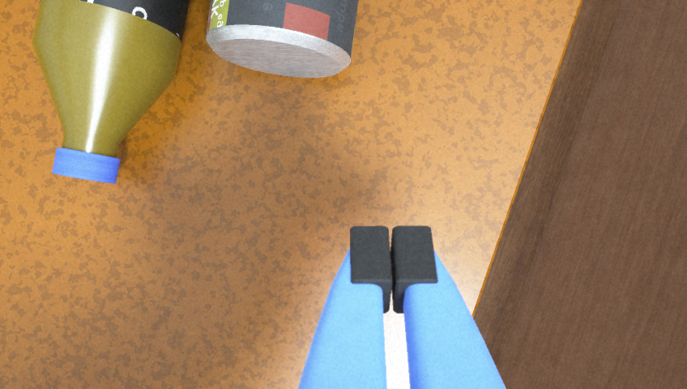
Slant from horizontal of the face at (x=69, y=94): 30 degrees
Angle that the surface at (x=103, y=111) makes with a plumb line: 49 degrees
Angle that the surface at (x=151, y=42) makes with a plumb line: 33 degrees
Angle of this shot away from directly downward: 2 degrees
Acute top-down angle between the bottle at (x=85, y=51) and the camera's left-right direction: 80 degrees
